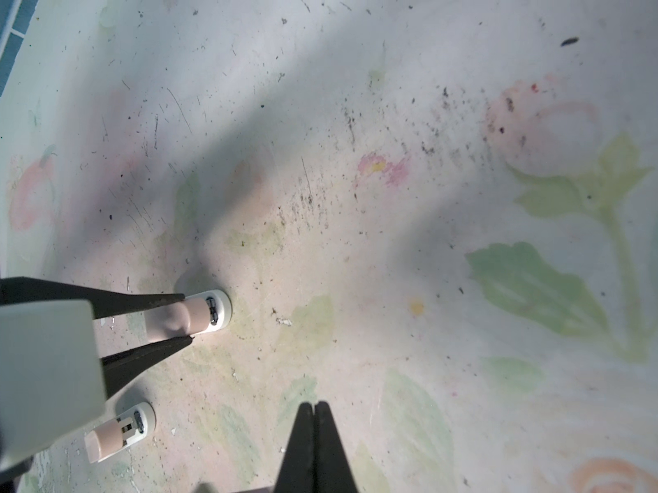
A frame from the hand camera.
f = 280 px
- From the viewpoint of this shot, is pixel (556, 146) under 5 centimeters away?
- no
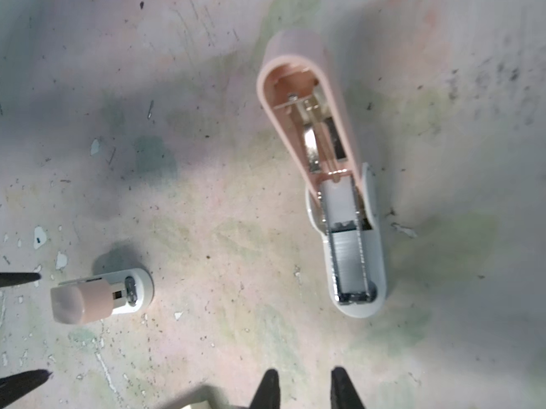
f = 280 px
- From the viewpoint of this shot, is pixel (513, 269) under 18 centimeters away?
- yes
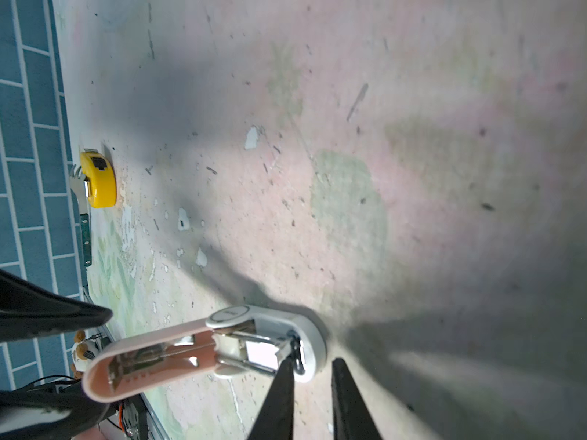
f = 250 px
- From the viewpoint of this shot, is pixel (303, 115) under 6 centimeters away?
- no
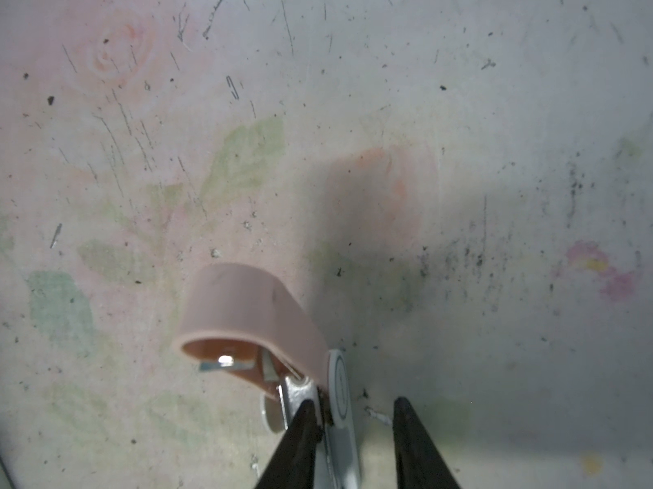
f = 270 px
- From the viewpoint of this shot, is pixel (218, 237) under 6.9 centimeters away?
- no
